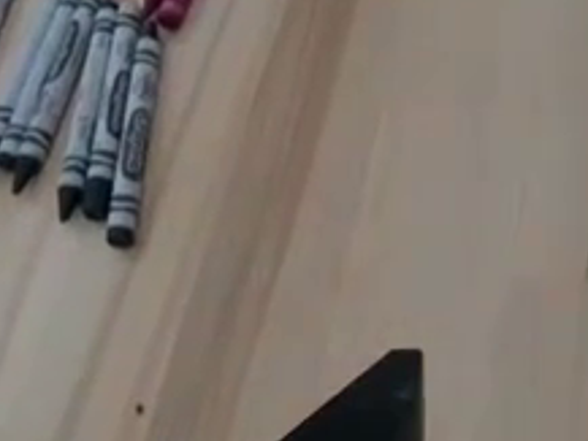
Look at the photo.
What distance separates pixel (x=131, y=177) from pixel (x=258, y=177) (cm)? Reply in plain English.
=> Somewhere around 4.2 cm.
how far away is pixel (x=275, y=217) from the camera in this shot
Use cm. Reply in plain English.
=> Maybe 28.0 cm.
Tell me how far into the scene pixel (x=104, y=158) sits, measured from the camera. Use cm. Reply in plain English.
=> The camera is 30.7 cm from pixel (x=104, y=158).
